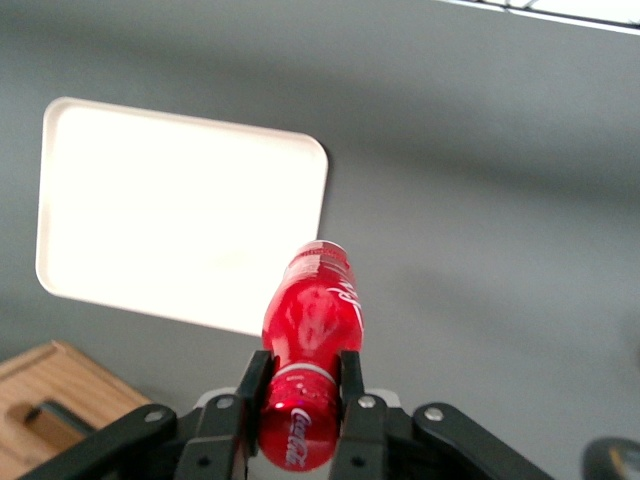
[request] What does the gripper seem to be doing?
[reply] Picking up or placing a bottle
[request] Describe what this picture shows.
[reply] A black gripper holds a red Coca-Cola bottle above a grey surface, with a white tray and part of a wooden object nearby.
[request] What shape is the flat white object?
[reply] It is a rectangle with rounded corners.
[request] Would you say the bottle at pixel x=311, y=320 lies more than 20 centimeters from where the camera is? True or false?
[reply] false
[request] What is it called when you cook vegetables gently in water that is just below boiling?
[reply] Simmering
